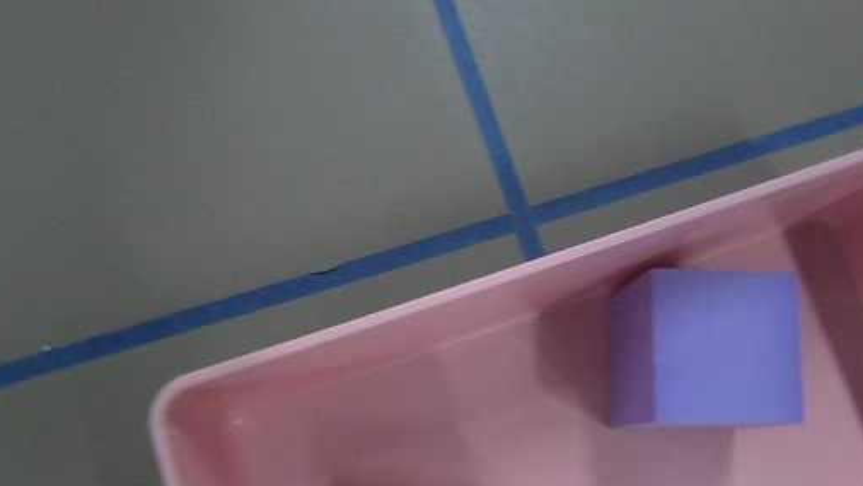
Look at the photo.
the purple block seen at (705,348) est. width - 8.0 cm
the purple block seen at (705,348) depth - 31.3 cm
